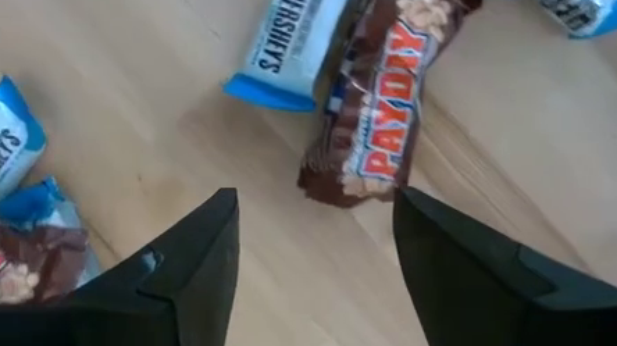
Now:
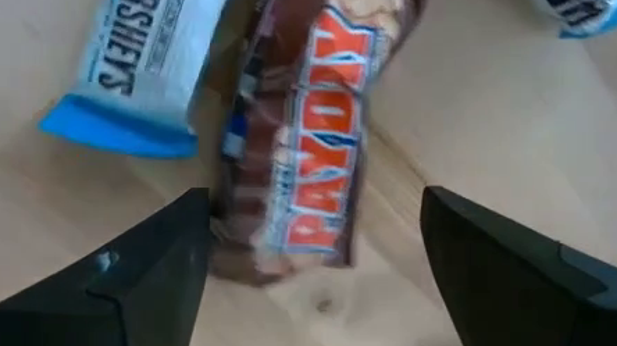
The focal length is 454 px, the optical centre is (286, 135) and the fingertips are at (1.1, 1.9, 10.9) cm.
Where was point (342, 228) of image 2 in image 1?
[400, 165]
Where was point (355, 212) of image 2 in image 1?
[413, 151]
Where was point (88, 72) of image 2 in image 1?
[252, 59]
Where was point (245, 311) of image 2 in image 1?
[335, 228]
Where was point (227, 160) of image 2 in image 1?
[330, 114]
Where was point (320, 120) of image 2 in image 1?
[390, 90]
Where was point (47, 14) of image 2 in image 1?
[224, 24]
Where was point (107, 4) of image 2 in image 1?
[267, 18]
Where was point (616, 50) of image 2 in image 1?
out of view
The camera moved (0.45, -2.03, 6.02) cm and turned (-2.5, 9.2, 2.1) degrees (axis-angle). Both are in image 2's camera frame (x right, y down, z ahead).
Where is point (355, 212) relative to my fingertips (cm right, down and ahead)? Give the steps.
In image 1: (413, 151)
Lens distortion: small
Corrected for the turn = (413, 151) rotated by (2.5, -9.2, -2.1) degrees = (337, 128)
Parallax in y = 128 - 212 = -84 px
Pixels from centre = 128 - 135 = -7 px
Depth = (focal length · move down - pixels from centre · move ahead) / parallax = (454 · (-2.03) - (-7) · 6.02) / (-84) = (-921.62 - (-42.14)) / (-84) = -879.48 / (-84) = 10.5 cm
Right of the camera = (x - centre x) · depth / focal length = (355 - 286) · 10.5 / 454 = 1.6 cm
Down from the camera = (y - centre y) · depth / focal length = (212 - 135) · 10.5 / 454 = 1.8 cm
Offset = (right, down, depth) - fingertips = (1.6, 1.8, 10.5) - (1.1, 1.9, 10.9) = (0.5, -0.1, -0.4) cm
Between the fingers? yes
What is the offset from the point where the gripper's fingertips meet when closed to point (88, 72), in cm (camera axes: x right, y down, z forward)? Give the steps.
In image 1: (252, 59)
Lens distortion: small
Corrected for the turn = (252, 59) rotated by (2.5, -9.2, -2.1) degrees = (173, 39)
Parallax in x = 173 - 88 = 85 px
Pixels from centre = 173 - 286 = -113 px
Depth = (focal length · move right - pixels from centre · move ahead) / parallax = (454 · 0.45 - (-113) · 6.02) / 85 = (204.3 - (-680.26)) / 85 = 884.56 / 85 = 10.4 cm
Right of the camera = (x - centre x) · depth / focal length = (88 - 286) · 10.4 / 454 = -4.5 cm
Down from the camera = (y - centre y) · depth / focal length = (72 - 135) · 10.4 / 454 = -1.4 cm
Offset = (right, down, depth) - fingertips = (-4.5, -1.4, 10.4) - (1.1, 1.9, 10.9) = (-5.6, -3.3, -0.5) cm
Between the fingers? no
